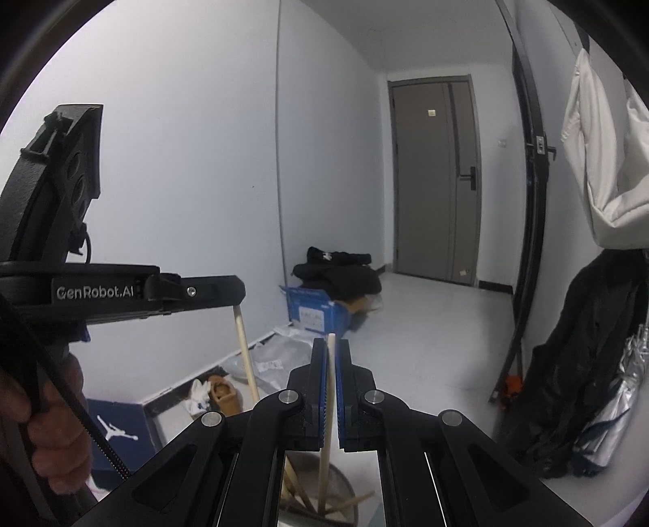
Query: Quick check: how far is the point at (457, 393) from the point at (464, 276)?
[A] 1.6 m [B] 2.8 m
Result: A
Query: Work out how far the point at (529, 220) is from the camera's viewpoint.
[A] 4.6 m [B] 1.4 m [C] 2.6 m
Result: B
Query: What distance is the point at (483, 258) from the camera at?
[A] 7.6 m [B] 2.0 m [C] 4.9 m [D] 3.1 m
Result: B
